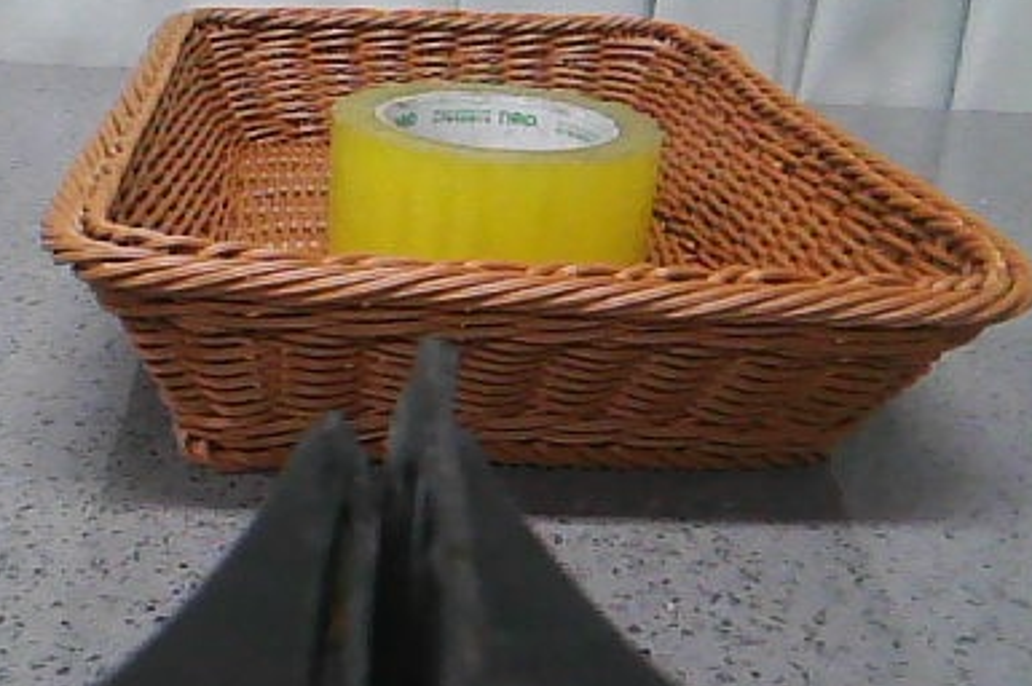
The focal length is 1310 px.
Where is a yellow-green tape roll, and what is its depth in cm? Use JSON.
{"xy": [446, 172], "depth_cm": 39.4}
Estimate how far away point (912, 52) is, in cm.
80.4
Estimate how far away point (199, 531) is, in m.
0.309
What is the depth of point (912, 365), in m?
0.321
